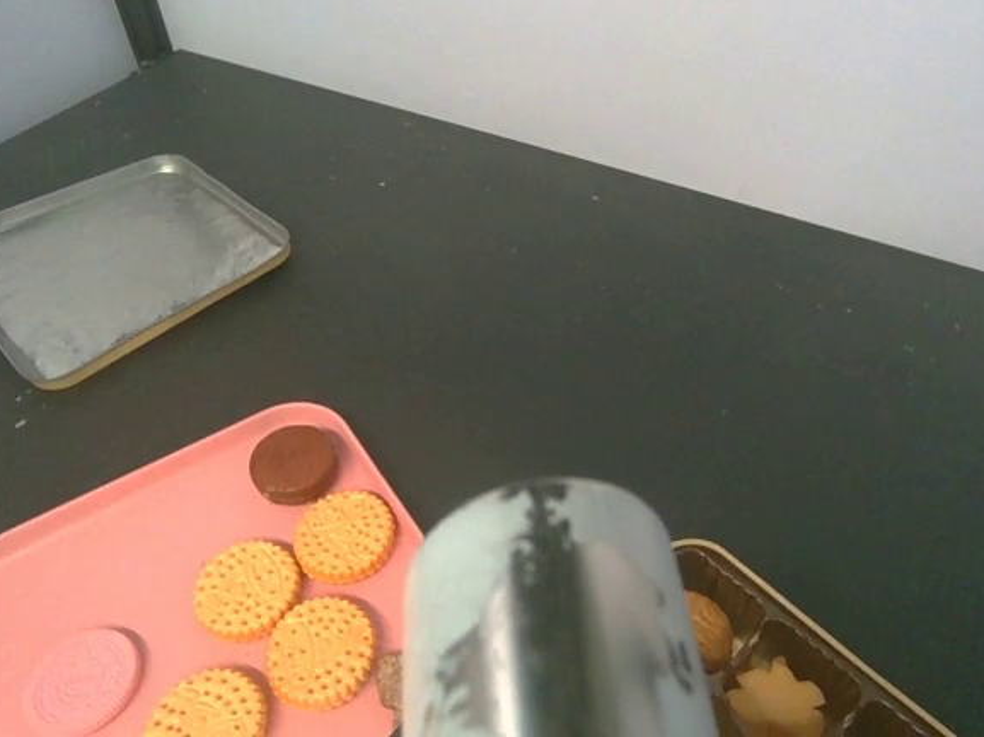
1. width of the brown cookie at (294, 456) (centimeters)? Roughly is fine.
4 cm
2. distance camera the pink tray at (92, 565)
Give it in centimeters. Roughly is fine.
35 cm
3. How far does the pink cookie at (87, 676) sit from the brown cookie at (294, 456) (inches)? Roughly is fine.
5 in
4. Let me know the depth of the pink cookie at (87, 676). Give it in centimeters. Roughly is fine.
31 cm
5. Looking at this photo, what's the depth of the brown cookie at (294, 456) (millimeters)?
383 mm
